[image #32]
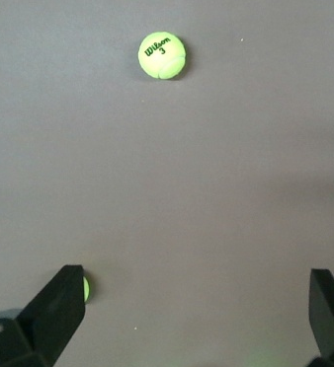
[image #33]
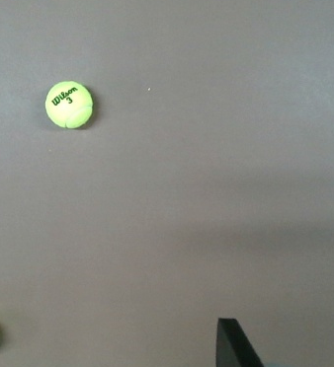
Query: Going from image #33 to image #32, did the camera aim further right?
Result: No
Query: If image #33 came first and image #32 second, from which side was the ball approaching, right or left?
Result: Left
